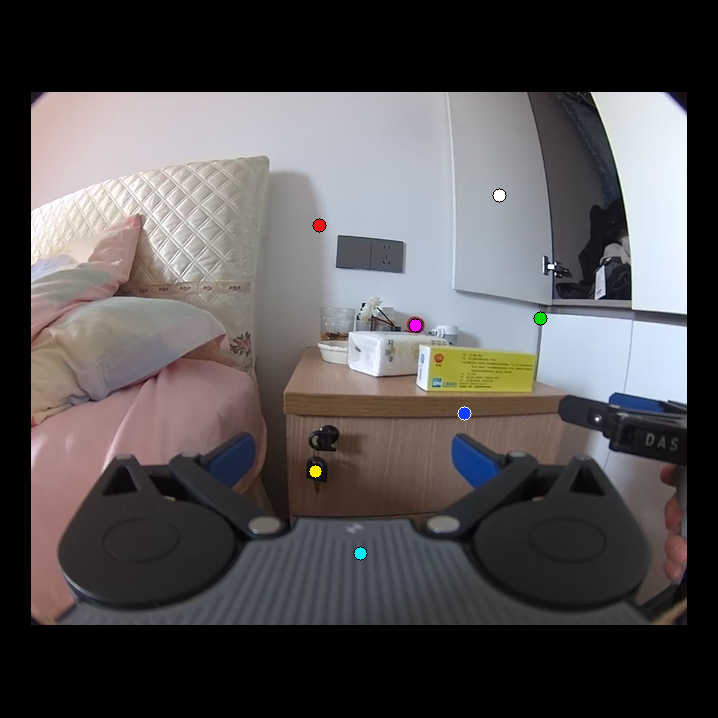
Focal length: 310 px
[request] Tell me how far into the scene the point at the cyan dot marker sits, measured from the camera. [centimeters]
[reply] 5.1 centimetres.
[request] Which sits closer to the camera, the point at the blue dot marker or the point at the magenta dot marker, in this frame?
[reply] The point at the blue dot marker.
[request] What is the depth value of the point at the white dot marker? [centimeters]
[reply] 73.2 centimetres.
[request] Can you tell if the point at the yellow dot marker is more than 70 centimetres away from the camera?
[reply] No.
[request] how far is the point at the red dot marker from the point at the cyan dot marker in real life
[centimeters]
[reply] 78.5 centimetres.
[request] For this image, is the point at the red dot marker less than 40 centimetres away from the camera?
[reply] No.
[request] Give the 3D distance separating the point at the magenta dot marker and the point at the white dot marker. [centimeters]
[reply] 59.0 centimetres.
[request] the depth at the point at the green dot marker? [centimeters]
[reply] 84.3 centimetres.
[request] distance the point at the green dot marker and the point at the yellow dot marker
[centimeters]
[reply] 86.3 centimetres.
